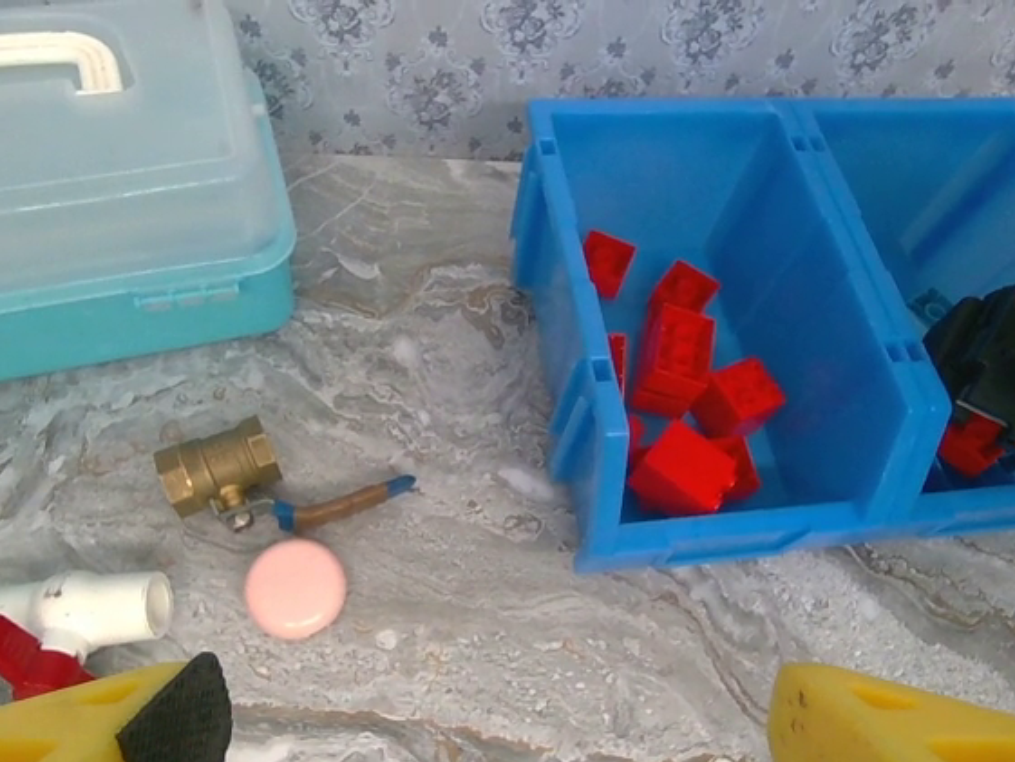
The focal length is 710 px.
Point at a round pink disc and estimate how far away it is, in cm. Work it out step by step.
Location: (295, 583)
Opposite edges: (245, 589), (344, 589)
Size in pixels = 344 − 245 = 99 px
Physical size ≈ 4.8 cm
Distance = focal length × physical size / size in pixels = 710 × 4.8 / 99 = 34.4 cm
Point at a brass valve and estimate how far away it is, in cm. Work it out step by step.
Location: (207, 471)
Opposite edges: (169, 500), (276, 460)
Size in pixels = √((276 − 169)² + (500 − 460)²) = 114 px
Physical size ≈ 5.4 cm
Distance = focal length × physical size / size in pixels = 710 × 5.4 / 114 = 33.6 cm
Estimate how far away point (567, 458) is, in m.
0.370
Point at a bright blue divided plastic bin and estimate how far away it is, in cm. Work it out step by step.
Location: (829, 209)
Opposite edges: (782, 100), (782, 549)
Size in pixels = 549 − 100 = 449 px
Physical size ≈ 24.9 cm
Distance = focal length × physical size / size in pixels = 710 × 24.9 / 449 = 39.4 cm
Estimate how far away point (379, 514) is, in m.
0.386
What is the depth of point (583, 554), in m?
0.343
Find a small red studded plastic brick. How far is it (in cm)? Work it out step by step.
Location: (740, 399)
Opposite edges: (714, 371), (755, 429)
Size in pixels = √((755 − 714)² + (429 − 371)²) = 71 px
Physical size ≈ 4.0 cm
Distance = focal length × physical size / size in pixels = 710 × 4.0 / 71 = 40.0 cm
